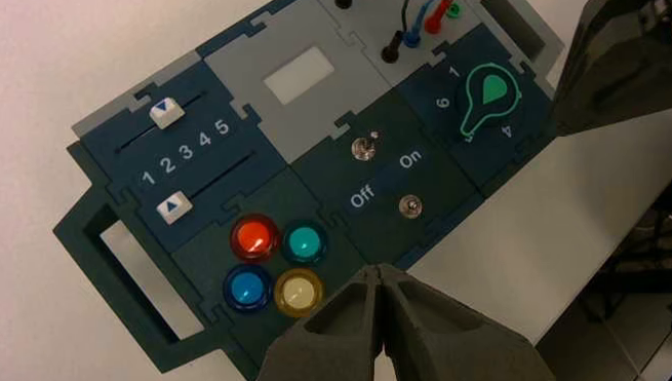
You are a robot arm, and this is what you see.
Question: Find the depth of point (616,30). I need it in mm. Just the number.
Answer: 196

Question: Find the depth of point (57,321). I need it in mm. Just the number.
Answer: 351

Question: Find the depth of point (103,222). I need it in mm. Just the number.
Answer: 305

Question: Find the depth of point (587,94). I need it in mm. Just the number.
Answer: 225

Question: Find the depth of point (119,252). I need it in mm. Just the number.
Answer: 364

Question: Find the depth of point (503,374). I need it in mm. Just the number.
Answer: 72

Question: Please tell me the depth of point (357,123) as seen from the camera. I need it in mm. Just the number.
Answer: 327

